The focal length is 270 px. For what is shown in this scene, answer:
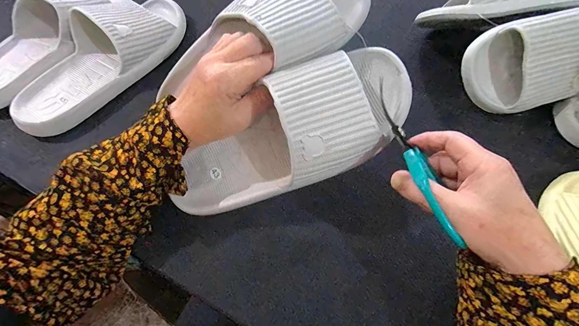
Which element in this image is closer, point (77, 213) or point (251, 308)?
point (77, 213)

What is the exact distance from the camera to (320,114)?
0.236 m

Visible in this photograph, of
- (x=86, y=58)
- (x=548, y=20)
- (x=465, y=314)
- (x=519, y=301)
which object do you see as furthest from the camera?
(x=86, y=58)

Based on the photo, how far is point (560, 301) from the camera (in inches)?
6.72

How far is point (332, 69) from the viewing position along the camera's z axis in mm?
245

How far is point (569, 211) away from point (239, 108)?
35.5 cm

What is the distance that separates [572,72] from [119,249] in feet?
1.817

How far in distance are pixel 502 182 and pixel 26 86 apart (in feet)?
1.834

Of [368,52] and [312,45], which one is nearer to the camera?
[312,45]

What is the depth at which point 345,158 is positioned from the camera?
0.256m

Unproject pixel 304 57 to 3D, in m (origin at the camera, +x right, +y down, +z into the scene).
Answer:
(0.014, -0.098, 0.251)

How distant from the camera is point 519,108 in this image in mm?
357

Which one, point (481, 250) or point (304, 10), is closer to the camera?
point (481, 250)

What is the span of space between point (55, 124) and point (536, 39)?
598 mm

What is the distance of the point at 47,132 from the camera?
0.353 metres

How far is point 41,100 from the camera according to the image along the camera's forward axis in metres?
0.368

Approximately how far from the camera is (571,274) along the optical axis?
6.81 inches

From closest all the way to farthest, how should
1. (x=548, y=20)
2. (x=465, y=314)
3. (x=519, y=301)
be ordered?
(x=519, y=301)
(x=465, y=314)
(x=548, y=20)

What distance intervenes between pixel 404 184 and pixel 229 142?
0.179 metres

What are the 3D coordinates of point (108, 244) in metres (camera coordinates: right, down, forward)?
(-0.181, 0.081, 0.270)

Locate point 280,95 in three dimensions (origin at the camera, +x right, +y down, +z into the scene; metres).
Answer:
(-0.008, -0.057, 0.228)

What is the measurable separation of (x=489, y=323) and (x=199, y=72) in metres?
0.307

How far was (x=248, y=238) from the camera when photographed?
0.479m
